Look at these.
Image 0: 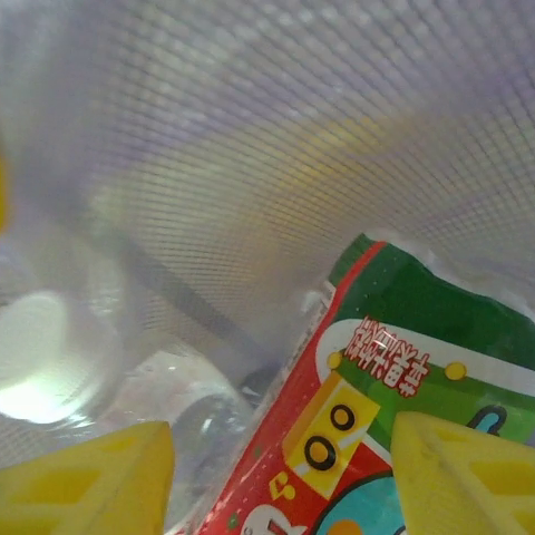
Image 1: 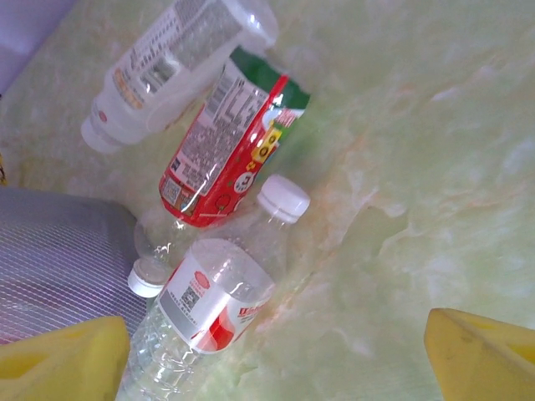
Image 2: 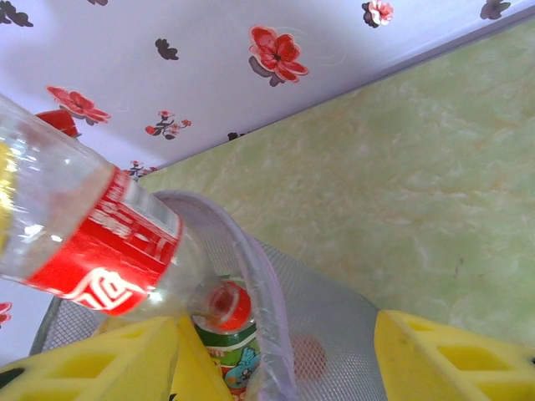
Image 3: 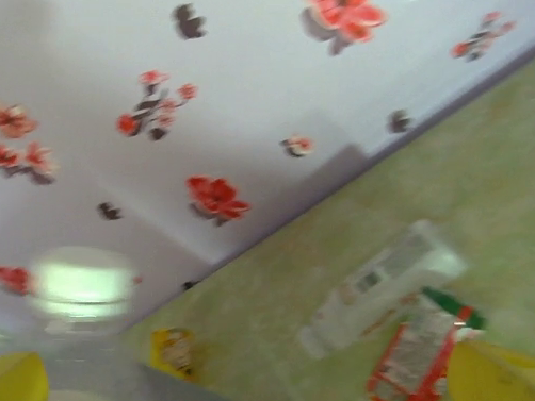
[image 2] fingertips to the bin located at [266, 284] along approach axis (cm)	6.1
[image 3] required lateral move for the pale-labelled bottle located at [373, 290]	right
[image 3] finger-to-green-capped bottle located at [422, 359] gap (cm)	33.9
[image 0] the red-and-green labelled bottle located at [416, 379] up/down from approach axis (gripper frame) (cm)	up by 1.1
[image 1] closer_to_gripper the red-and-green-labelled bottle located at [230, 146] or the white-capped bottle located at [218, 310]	white-capped bottle
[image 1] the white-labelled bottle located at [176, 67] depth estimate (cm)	24.1
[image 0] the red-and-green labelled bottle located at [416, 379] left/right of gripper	right
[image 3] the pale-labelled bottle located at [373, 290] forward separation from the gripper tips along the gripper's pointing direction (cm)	29.0
